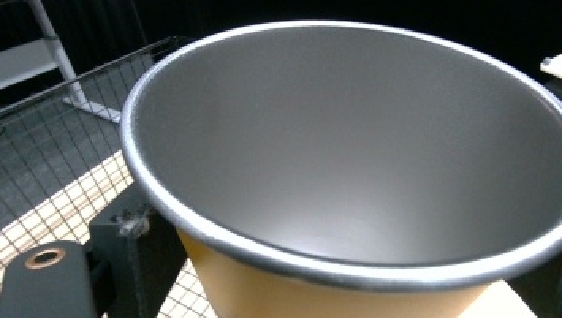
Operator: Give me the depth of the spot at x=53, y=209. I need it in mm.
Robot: 408 mm.
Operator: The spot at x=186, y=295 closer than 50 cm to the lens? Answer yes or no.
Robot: Yes.
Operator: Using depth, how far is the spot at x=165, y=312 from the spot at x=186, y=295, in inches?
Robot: About 0.8 in.
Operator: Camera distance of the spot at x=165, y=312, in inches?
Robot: About 11.9 in.
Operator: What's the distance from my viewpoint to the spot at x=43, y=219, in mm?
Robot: I'd estimate 397 mm.
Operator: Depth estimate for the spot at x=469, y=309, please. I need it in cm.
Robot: The spot at x=469, y=309 sits about 28.0 cm away.
